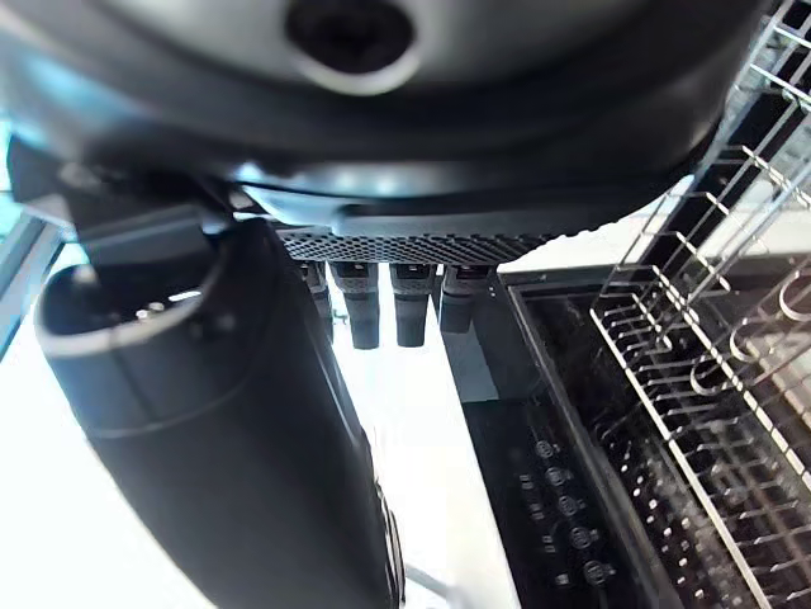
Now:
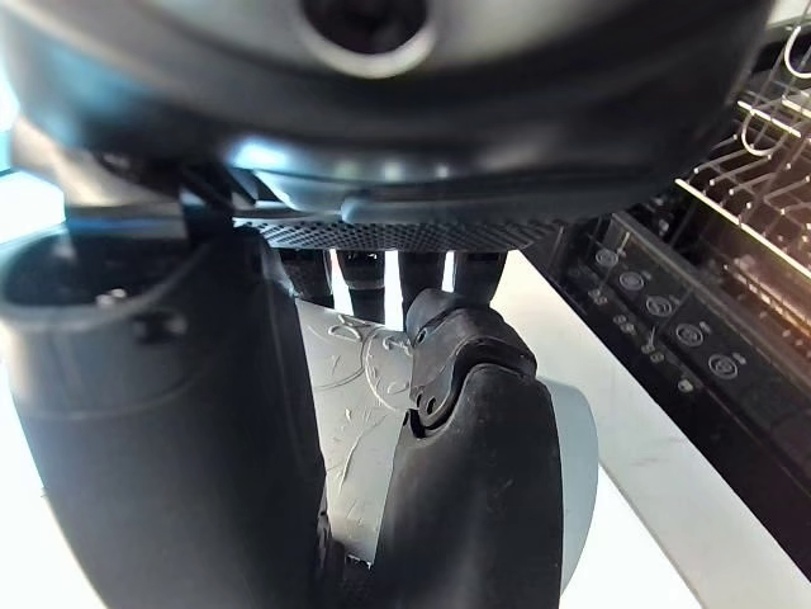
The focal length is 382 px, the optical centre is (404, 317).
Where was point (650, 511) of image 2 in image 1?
out of view
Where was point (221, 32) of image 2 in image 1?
moved
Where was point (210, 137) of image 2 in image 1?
on the gripper
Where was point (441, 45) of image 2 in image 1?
moved
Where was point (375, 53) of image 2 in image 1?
moved
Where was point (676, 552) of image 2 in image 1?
out of view
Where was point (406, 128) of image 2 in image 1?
moved
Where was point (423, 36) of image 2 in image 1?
moved
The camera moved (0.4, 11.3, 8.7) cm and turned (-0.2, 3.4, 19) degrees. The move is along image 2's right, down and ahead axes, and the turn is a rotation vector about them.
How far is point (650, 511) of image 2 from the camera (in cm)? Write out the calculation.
In image 1: out of view, so can't triangulate
Depth by eye ≈ 15.2 cm
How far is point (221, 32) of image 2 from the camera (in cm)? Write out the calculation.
In image 1: it moved, so can't triangulate
Depth by eye ≈ 4.0 cm
